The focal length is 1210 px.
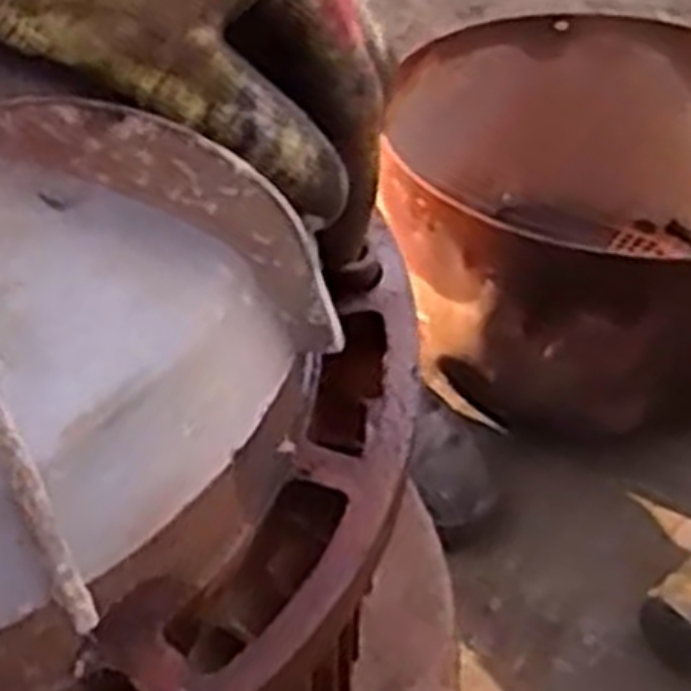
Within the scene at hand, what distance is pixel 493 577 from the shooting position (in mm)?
771

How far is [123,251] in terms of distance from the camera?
284mm

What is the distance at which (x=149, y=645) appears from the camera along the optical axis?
12.01 inches

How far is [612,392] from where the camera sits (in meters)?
0.794

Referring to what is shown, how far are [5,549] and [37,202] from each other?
0.082m

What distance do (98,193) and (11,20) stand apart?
4.6cm

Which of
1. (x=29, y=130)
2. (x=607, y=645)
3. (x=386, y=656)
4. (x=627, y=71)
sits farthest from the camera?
(x=627, y=71)

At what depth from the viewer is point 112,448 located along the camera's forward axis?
266mm

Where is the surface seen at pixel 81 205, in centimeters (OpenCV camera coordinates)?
(-6.3, -3.4, 28.6)

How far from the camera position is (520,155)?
1048mm

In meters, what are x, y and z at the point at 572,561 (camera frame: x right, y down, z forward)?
(0.141, 0.134, 0.774)

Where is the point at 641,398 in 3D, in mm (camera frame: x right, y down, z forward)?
(190, 33, 799)

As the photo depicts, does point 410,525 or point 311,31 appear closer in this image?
point 311,31

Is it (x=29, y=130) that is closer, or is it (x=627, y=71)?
(x=29, y=130)

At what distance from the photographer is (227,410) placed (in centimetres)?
29.3

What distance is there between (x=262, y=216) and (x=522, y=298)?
0.505 m

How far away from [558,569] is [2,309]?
56.4 cm

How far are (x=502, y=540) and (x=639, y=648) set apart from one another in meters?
0.111

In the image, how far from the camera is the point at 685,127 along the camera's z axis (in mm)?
992

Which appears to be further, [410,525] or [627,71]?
[627,71]

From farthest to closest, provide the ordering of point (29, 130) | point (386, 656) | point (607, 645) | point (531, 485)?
1. point (531, 485)
2. point (607, 645)
3. point (386, 656)
4. point (29, 130)

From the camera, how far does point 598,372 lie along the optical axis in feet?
2.581

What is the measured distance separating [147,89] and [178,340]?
0.060 m
